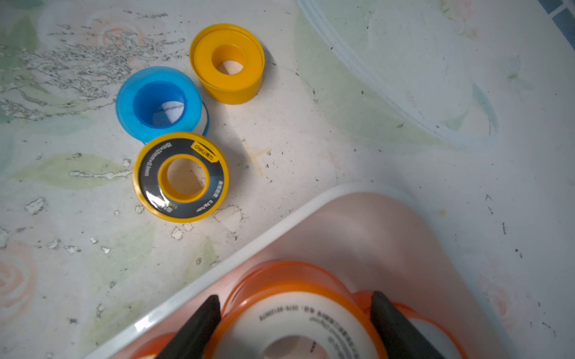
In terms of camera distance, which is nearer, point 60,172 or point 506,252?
point 60,172

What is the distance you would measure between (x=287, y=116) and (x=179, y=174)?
100 mm

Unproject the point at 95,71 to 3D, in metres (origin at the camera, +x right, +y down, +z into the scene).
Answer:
(-0.155, -0.085, 0.161)

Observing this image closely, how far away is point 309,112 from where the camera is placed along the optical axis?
0.185 metres

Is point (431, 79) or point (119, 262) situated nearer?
point (119, 262)

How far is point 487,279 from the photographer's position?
0.185 meters

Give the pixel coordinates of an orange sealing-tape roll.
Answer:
(295, 310)

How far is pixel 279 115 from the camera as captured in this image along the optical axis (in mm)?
180

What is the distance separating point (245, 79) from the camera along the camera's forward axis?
162mm

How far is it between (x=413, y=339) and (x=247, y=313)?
50 millimetres

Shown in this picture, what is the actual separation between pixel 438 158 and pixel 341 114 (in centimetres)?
10.5

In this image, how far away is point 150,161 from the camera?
12.4cm

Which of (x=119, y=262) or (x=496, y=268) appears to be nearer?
(x=119, y=262)

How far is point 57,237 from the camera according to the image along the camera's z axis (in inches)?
5.42

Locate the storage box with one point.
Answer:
[248, 246]

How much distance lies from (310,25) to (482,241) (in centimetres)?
25.6

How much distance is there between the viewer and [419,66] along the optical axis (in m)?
0.215

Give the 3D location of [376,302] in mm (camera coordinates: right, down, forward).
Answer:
(31, 39, 73)

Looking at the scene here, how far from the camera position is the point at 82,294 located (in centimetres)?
13.5
